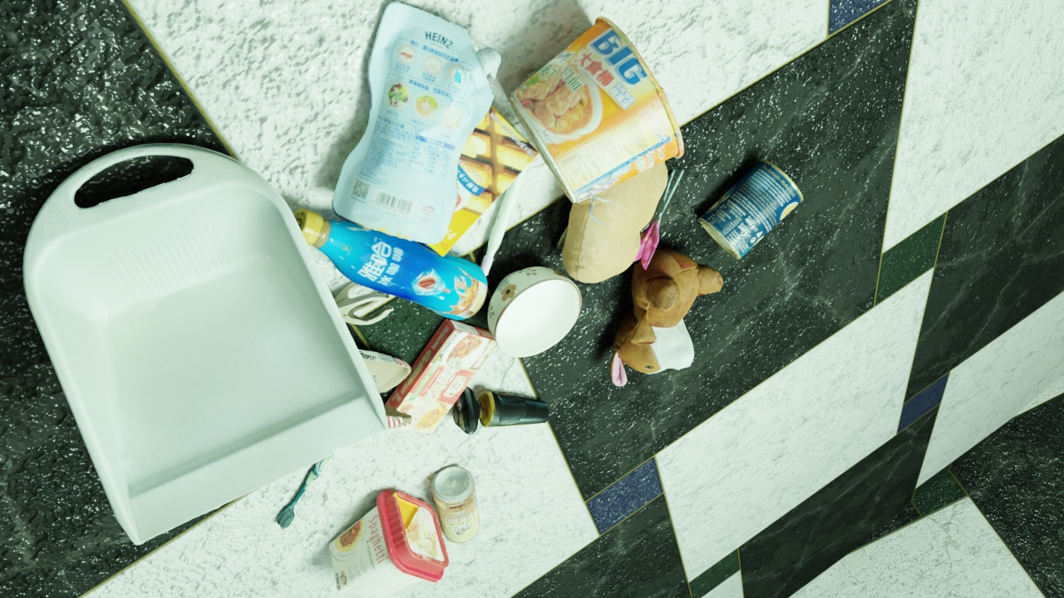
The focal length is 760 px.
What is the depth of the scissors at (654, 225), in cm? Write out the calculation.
Edge pixels: (676, 168), (641, 266)
True size across the line of sight ≈ 12.3 cm
Apparent size = √((676 - 641)² + (266 - 168)²) = 104 px
Distance from the camera = focal length · true size / apparent size = 760 · 12.3 / 104 = 89.9 cm
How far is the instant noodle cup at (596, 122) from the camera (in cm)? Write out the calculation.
Edge pixels: (596, 19), (682, 155)
True size across the line of sight ≈ 15.1 cm
Apparent size = √((682 - 596)² + (155 - 19)²) = 161 px
Distance from the camera = focal length · true size / apparent size = 760 · 15.1 / 161 = 71.3 cm
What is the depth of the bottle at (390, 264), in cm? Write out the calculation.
Edge pixels: (301, 231), (486, 294)
True size across the line of sight ≈ 19.2 cm
Apparent size = √((486 - 301)² + (294 - 231)²) = 195 px
Distance from the camera = focal length · true size / apparent size = 760 · 19.2 / 195 = 74.8 cm
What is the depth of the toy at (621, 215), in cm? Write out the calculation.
Edge pixels: (662, 162), (573, 279)
True size across the line of sight ≈ 16.2 cm
Apparent size = √((662 - 573)² + (279 - 162)²) = 147 px
Distance from the camera = focal length · true size / apparent size = 760 · 16.2 / 147 = 83.8 cm
